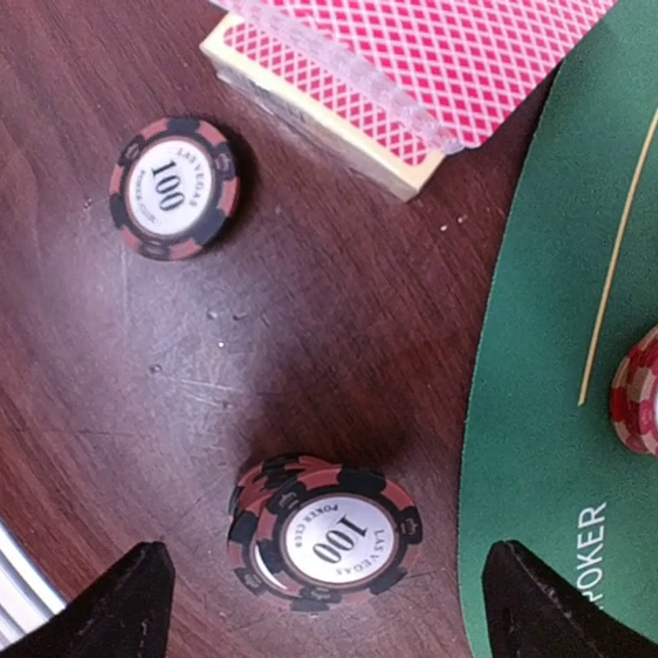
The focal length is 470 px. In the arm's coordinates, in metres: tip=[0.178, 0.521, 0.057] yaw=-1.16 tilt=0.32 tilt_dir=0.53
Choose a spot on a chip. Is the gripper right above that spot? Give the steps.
Chip: pixel (174, 188)
Where the gripper would land: (329, 555)
Offset right in the image: about -0.041 m
Offset up in the image: about 0.090 m
Image right, in the arm's axes = (cos(yaw), sin(yaw)) = (cos(-1.16), sin(-1.16)) = (0.399, -0.917)
Image up, in the arm's axes = (-sin(yaw), cos(yaw)) = (0.917, 0.399)
Move = offset right * image right + offset up * image up = -0.041 * (0.399, -0.917) + 0.090 * (0.917, 0.399) = (0.066, 0.074) m
New position = tip + move = (0.178, 0.521) + (0.066, 0.074) = (0.244, 0.595) m
Length of the move = sqrt(0.066^2 + 0.074^2) = 0.099 m
Lined up (within 0.02 m)? 0.099 >= 0.02, so no
